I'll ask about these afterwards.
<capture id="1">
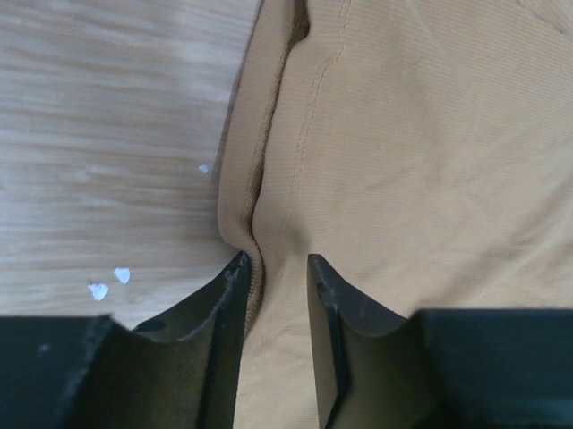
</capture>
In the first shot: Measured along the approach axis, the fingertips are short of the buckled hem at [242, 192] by 1.4 centimetres.
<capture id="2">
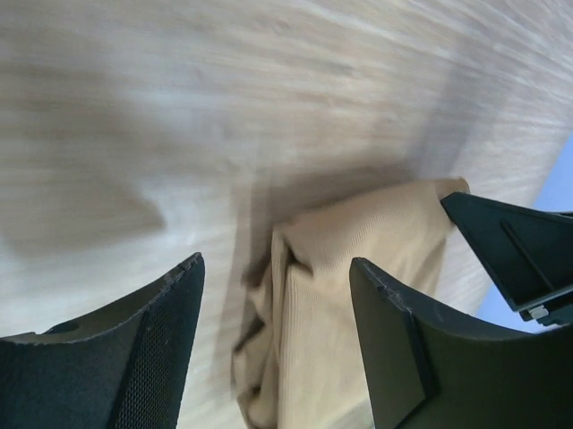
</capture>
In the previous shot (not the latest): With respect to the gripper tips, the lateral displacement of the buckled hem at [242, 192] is 1.4 centimetres to the left.
